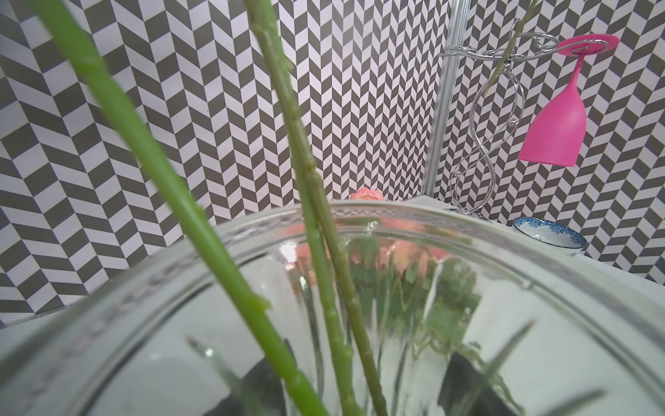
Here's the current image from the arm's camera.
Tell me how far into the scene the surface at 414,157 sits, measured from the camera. Roughly 29.7 inches
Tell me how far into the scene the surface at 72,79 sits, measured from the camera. Roughly 10.6 inches
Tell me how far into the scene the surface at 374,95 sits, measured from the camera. Roughly 22.0 inches
